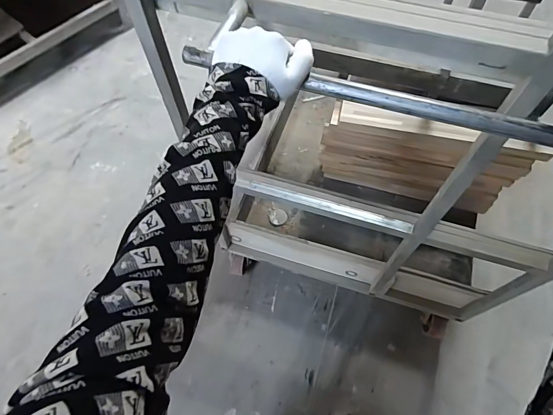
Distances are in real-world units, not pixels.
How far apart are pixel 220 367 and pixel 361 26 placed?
1210 mm

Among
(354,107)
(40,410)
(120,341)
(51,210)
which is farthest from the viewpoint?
(51,210)

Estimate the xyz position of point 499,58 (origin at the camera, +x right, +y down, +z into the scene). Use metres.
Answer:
(0.279, -0.185, 0.451)

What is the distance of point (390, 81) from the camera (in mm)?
1147

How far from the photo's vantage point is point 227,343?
1.351m

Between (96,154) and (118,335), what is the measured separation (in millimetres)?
1834

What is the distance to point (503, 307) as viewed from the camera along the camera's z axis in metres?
1.224

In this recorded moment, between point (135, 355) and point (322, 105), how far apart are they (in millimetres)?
1529

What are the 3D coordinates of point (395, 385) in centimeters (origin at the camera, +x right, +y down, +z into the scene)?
(43.3, 64.3, 127.4)

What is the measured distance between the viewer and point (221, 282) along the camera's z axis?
4.710ft

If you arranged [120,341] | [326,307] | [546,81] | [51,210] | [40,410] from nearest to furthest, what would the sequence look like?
[40,410]
[120,341]
[546,81]
[326,307]
[51,210]

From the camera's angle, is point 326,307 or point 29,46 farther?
point 29,46

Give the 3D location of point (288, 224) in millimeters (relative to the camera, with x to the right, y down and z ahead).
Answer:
(46, 64, 1360)

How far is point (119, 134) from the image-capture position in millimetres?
1940

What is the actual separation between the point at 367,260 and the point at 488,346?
20.54 inches

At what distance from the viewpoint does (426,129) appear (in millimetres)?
1104

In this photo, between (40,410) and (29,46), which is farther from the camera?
(29,46)

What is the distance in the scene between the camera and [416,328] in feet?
4.398

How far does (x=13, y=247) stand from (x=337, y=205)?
62.03 inches

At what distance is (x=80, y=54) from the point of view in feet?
7.031

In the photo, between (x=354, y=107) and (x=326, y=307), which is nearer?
(x=354, y=107)

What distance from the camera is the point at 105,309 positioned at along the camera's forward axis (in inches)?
10.39

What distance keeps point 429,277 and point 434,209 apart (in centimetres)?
45.1
